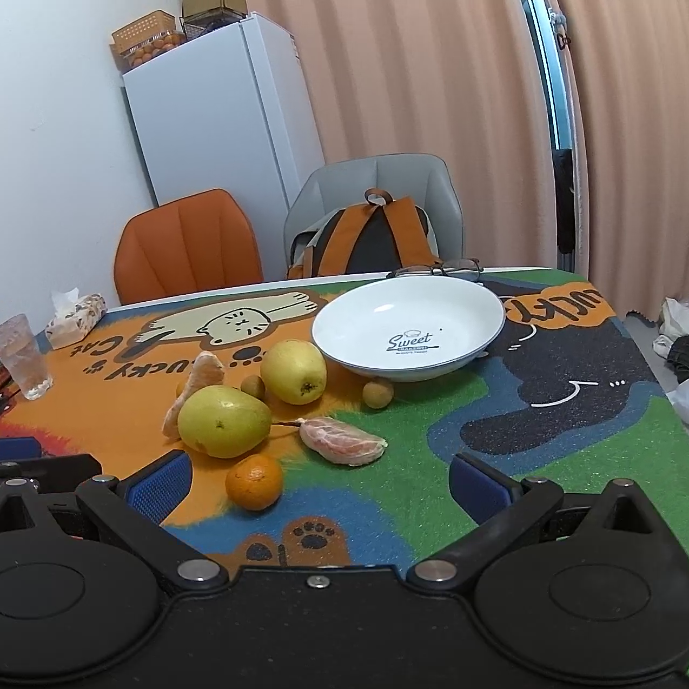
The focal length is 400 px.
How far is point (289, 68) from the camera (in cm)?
116.9
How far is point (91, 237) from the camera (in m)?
1.050
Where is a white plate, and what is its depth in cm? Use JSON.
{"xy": [410, 328], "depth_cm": 45.1}
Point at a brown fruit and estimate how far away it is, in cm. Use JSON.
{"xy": [377, 393], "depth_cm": 34.5}
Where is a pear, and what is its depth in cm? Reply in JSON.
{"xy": [293, 364], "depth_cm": 35.6}
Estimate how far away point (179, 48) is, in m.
0.962
